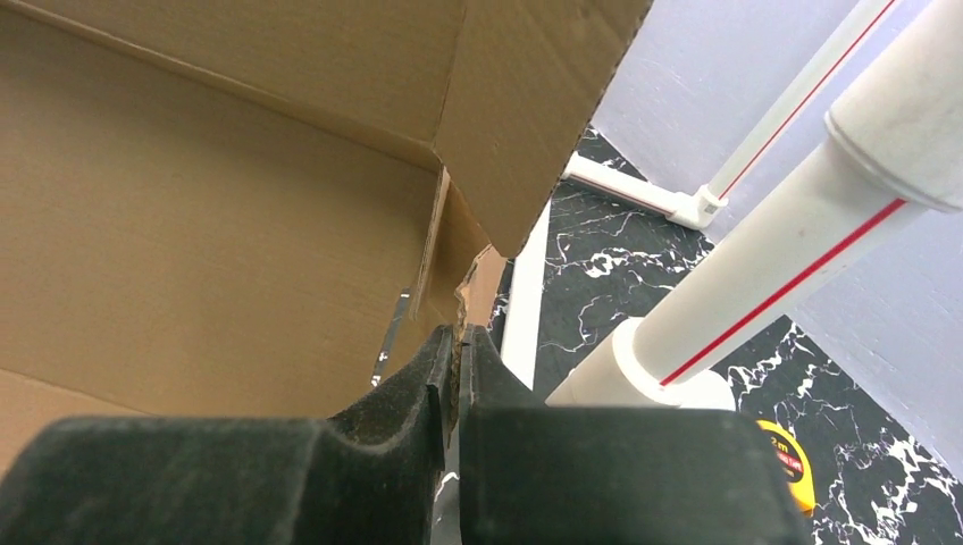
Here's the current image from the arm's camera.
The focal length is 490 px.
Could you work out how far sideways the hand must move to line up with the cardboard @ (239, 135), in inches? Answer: 3.2 inches left
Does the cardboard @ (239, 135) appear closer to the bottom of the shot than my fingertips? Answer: No
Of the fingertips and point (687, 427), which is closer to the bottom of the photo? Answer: Point (687, 427)
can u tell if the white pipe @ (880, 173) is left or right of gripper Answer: Right
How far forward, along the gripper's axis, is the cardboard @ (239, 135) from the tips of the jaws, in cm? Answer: 7.7 centimetres
